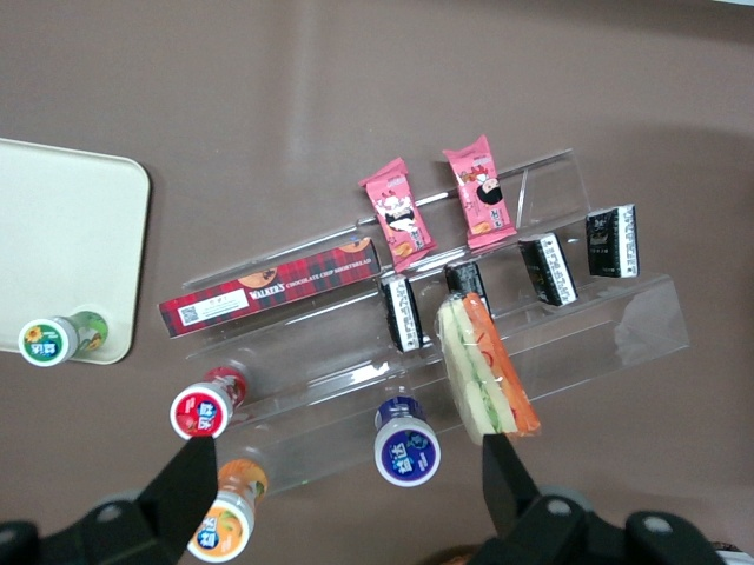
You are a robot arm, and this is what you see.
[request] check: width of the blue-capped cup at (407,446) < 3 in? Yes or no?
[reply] yes
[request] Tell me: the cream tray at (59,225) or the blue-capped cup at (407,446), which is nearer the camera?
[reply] the blue-capped cup
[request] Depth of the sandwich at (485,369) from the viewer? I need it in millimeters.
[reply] 396 mm
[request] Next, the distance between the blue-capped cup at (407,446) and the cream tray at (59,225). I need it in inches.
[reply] 20.5 in
